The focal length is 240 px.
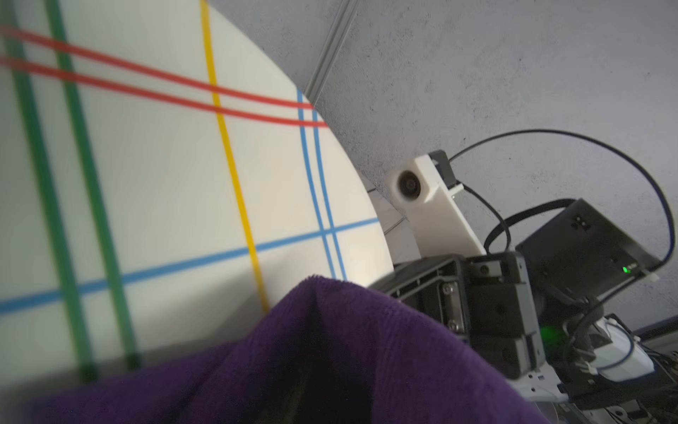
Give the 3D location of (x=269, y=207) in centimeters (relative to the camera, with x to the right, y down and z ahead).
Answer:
(-3.1, -0.6, 9.7)

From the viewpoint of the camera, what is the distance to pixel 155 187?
72 mm

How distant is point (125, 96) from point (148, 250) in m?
0.043

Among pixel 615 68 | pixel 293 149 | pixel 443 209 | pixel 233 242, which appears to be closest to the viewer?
pixel 233 242

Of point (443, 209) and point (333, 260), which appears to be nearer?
point (333, 260)

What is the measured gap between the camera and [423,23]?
498 millimetres

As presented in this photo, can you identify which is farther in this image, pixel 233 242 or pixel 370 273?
pixel 370 273

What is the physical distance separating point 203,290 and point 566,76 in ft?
2.596

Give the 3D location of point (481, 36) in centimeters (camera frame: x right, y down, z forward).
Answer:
(29.8, -38.0, 51.8)

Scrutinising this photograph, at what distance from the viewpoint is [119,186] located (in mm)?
66

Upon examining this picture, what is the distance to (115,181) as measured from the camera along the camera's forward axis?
0.066m

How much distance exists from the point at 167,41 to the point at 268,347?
0.099 meters

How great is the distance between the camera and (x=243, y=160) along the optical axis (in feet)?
0.306

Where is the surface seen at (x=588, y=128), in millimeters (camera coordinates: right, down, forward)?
(535, -194, 520)

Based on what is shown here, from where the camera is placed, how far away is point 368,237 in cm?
13.5

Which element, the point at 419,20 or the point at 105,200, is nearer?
the point at 105,200

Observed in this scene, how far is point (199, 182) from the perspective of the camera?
8.1 centimetres

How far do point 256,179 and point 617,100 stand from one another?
74.5cm

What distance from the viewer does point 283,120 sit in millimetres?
109

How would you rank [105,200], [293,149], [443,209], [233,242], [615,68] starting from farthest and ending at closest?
[615,68] → [443,209] → [293,149] → [233,242] → [105,200]

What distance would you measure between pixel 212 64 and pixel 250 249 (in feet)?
0.223

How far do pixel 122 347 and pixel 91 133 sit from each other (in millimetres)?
54

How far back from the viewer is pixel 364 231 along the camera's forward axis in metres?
0.134
